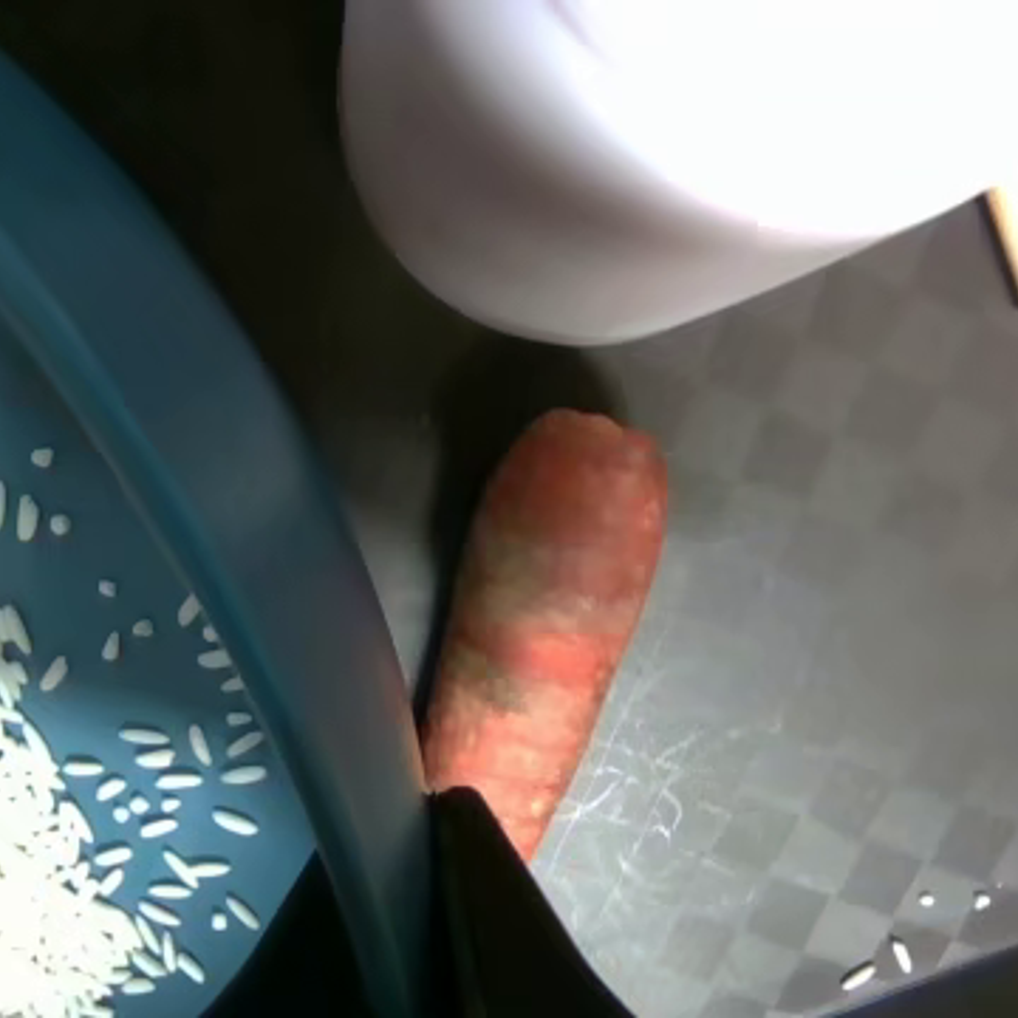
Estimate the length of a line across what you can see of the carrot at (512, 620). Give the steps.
Actual span ≈ 2.6 cm
Edge pixels: (453, 601), (620, 656)
Span in pixels = sqrt((620 - 453)^2 + (656 - 601)^2) = 176 px
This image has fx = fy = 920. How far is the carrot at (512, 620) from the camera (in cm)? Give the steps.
Distance from the camera = focal length * actual span / span in pixels = 920 * 2.6 / 176 = 13.6 cm
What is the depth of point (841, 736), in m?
0.157
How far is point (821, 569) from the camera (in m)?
0.151
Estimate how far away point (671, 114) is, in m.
0.062
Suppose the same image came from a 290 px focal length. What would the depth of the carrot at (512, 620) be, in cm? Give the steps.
Distance from the camera = focal length * actual span / span in pixels = 290 * 2.6 / 176 = 4.3 cm
